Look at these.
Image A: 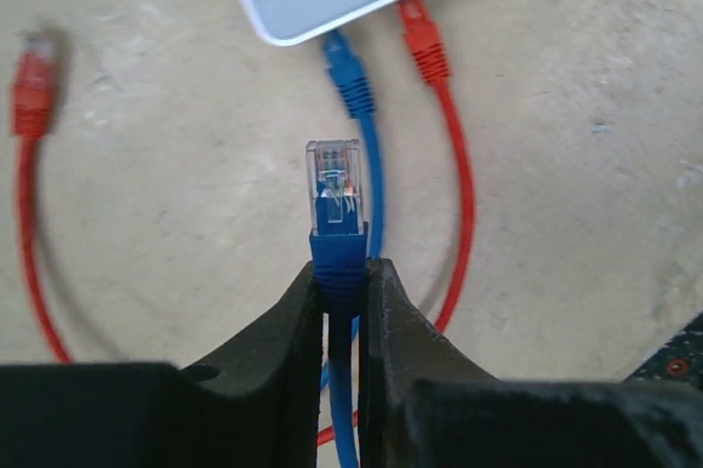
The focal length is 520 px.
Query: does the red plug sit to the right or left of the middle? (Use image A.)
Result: left
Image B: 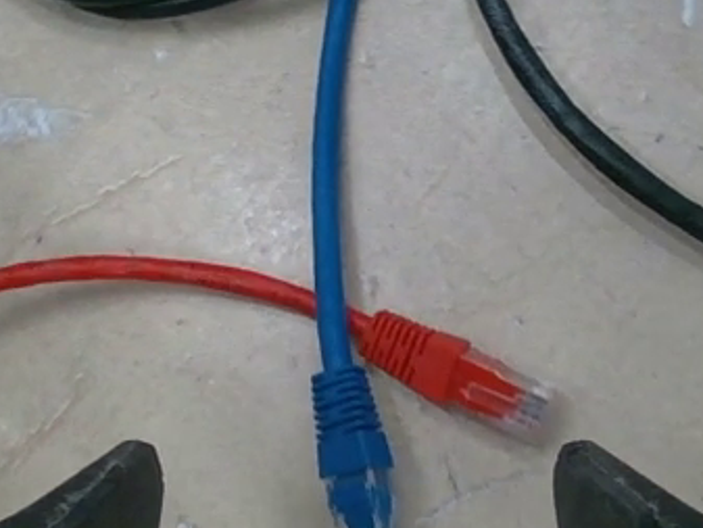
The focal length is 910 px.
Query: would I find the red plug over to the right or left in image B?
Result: right
